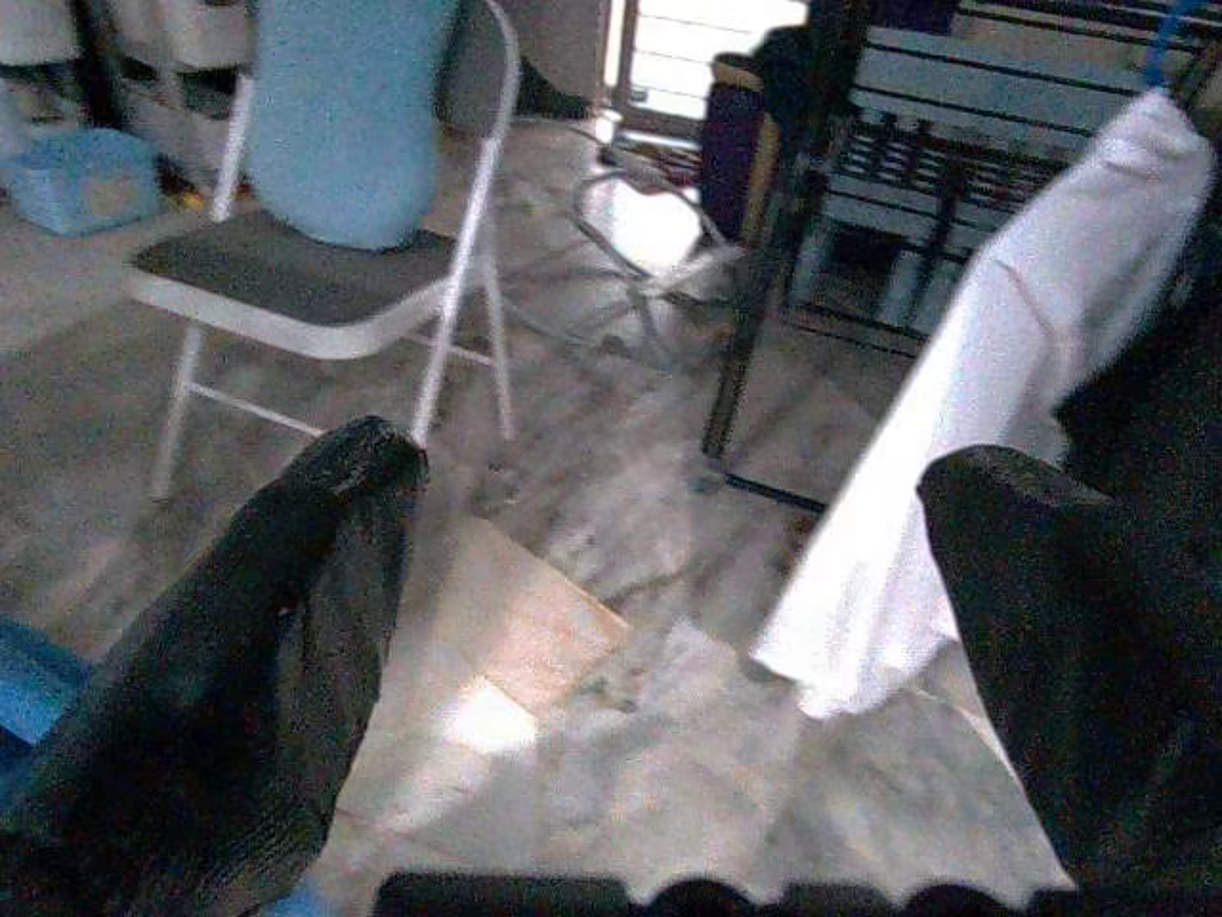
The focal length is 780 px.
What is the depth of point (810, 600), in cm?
79.0
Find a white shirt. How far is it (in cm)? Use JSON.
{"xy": [995, 400], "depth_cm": 69.7}
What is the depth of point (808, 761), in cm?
94.2
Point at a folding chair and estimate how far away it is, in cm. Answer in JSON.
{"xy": [287, 279], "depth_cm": 93.5}
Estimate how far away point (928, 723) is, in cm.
100.2
